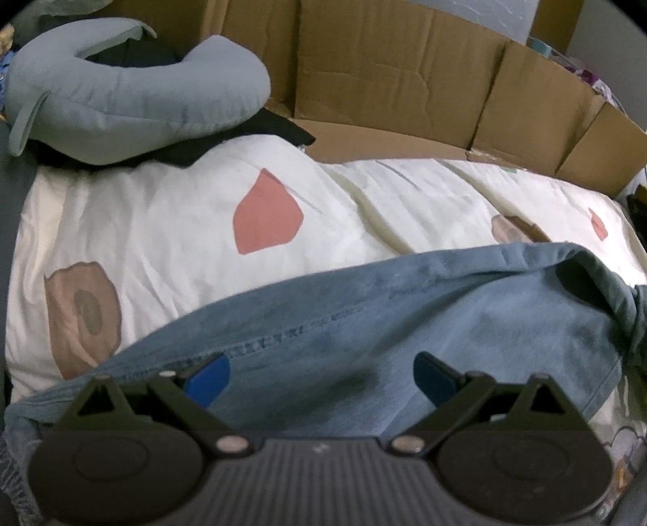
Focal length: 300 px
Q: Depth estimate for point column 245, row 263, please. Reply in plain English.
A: I'd say 20.5 cm.
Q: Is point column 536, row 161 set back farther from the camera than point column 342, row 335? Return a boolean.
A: true
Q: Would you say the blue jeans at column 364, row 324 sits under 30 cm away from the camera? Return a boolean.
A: true
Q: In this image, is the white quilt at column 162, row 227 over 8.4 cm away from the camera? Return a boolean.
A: true
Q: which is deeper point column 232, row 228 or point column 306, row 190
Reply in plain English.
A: My answer is point column 306, row 190.
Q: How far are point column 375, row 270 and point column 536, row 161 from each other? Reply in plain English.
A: Estimated: 44.9 cm.
